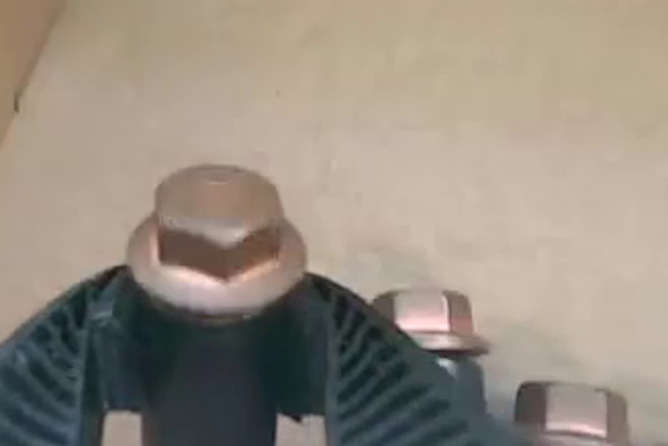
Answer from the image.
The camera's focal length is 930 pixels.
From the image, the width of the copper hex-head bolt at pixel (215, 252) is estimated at 0.02 m.
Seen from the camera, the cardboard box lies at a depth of 0.17 m.
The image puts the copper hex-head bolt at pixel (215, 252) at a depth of 0.10 m.
